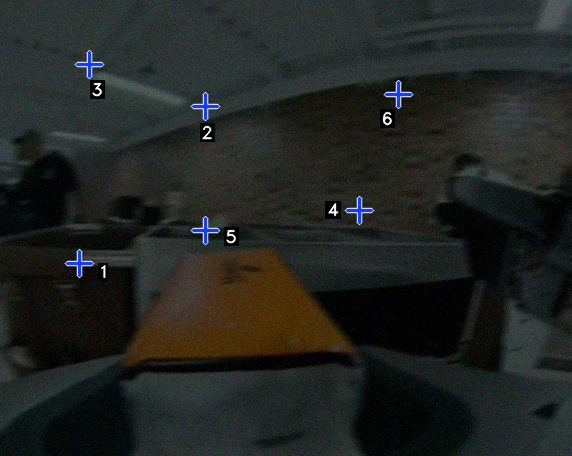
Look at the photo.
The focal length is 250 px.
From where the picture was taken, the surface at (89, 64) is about 2.3 m away.
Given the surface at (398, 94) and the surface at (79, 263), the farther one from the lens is the surface at (398, 94).
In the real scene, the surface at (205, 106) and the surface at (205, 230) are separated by 3.8 m, point to point.
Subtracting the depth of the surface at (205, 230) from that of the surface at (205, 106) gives 3.1 m.
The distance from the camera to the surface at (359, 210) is 2.5 m.
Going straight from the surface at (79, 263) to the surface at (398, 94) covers 2.8 m.
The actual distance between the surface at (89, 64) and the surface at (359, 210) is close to 3.8 m.
